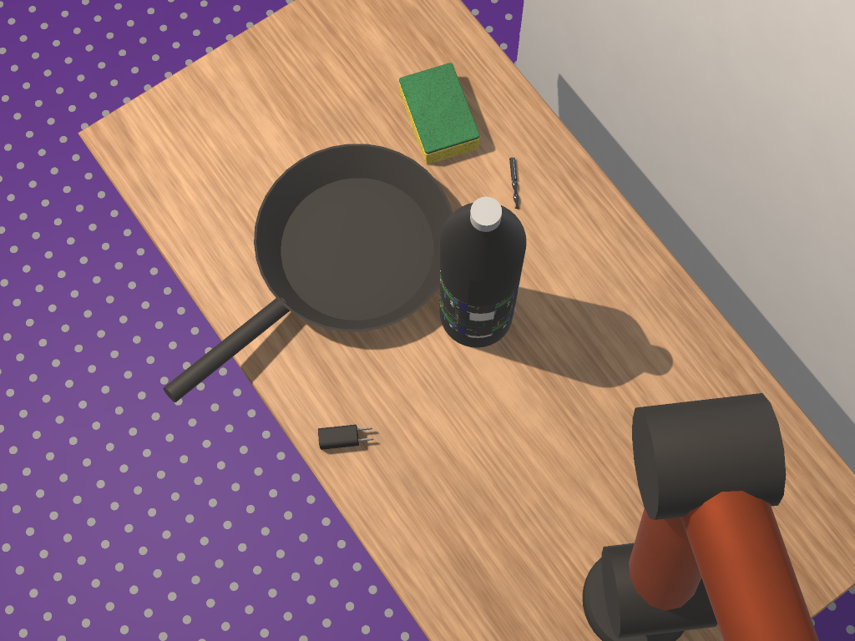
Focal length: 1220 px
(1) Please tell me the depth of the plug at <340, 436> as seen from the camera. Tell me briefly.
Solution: Its depth is about 4.6ft.
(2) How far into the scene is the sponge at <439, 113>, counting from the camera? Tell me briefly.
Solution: Close to 4.9ft.
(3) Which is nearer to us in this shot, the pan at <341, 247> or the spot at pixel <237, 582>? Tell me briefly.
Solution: That's the pan at <341, 247>.
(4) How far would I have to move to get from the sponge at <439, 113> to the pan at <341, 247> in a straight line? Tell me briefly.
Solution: Approximately 0.7ft.
